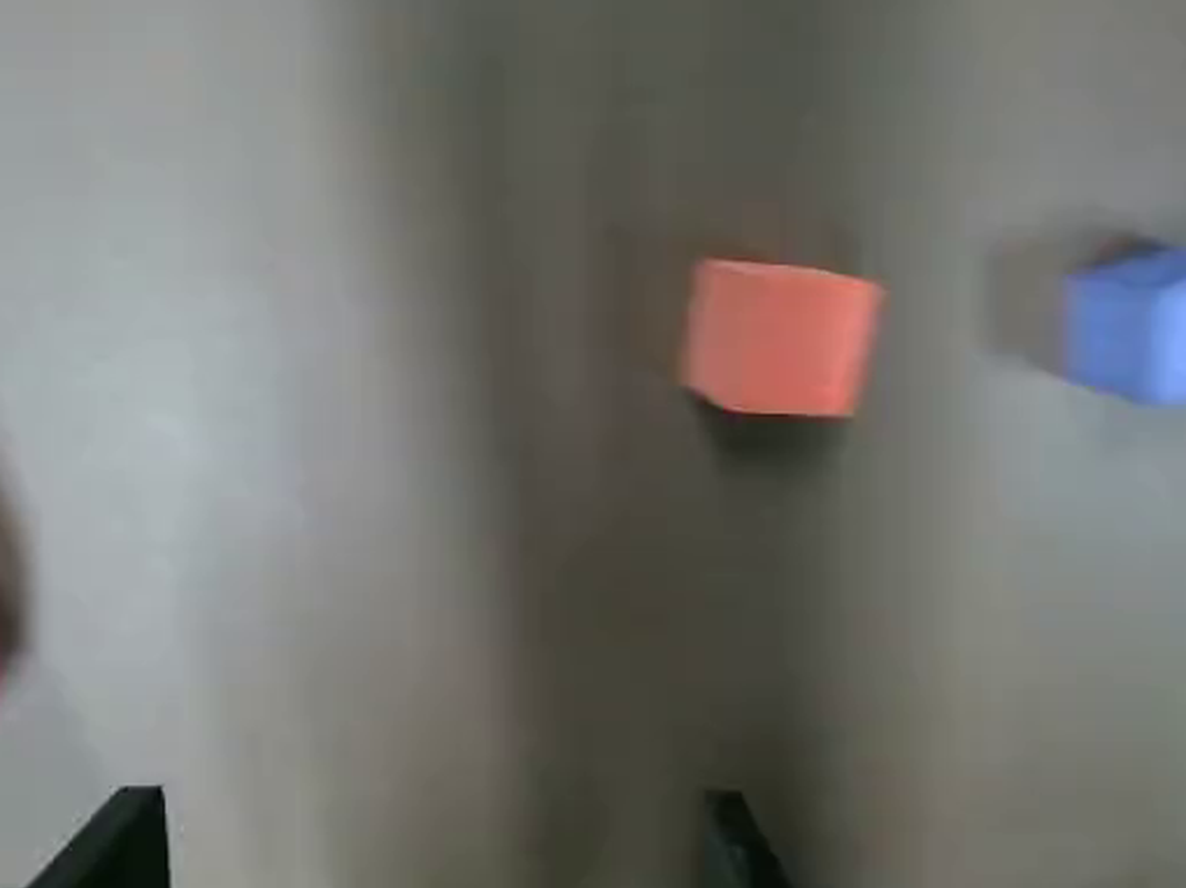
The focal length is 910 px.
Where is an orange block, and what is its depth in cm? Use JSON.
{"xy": [782, 338], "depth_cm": 40.9}
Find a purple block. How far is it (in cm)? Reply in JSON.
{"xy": [1149, 328], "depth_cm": 45.4}
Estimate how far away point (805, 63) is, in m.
0.42
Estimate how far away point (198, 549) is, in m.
0.48
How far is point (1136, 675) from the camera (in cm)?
56.9
